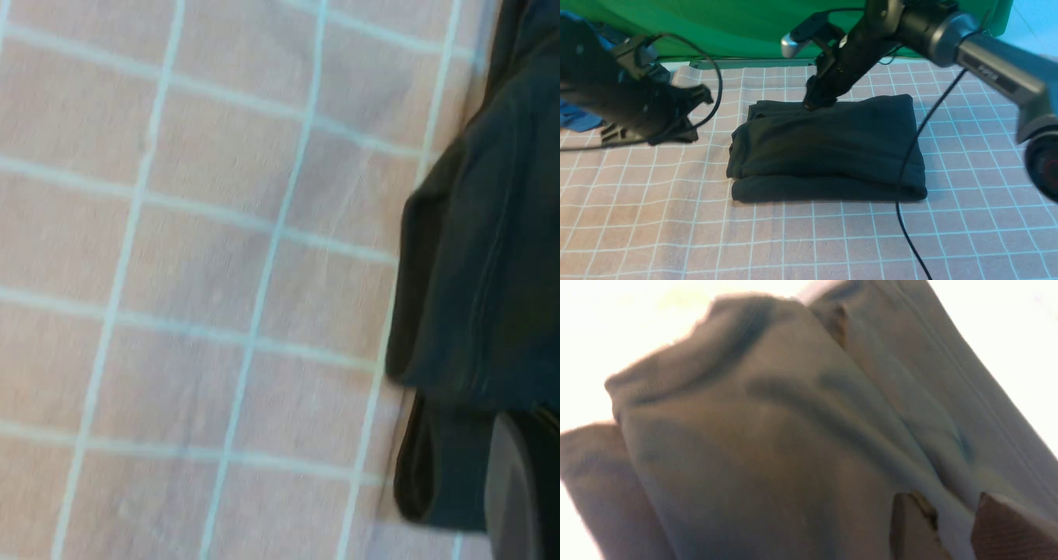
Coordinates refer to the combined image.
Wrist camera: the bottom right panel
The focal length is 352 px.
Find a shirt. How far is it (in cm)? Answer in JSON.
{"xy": [778, 443], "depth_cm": 21.6}
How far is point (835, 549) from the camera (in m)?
0.205
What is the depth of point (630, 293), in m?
0.237
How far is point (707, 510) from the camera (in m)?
0.206
